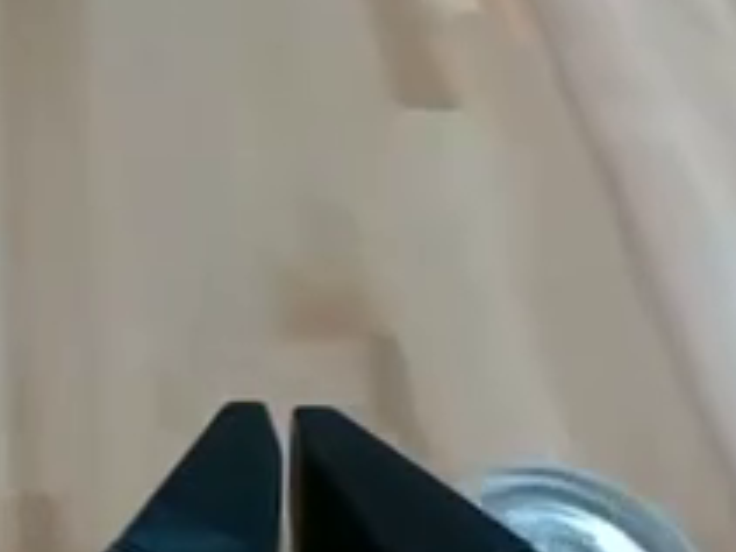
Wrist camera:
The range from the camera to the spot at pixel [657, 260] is 41 cm.
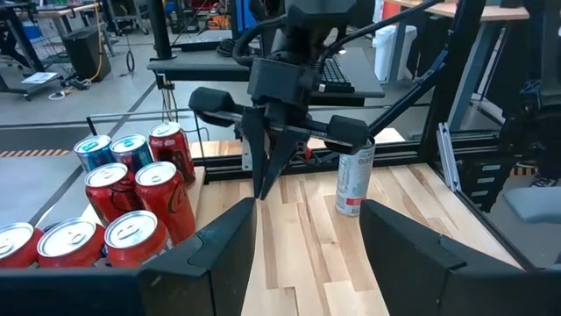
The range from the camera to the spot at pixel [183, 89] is 315 cm.
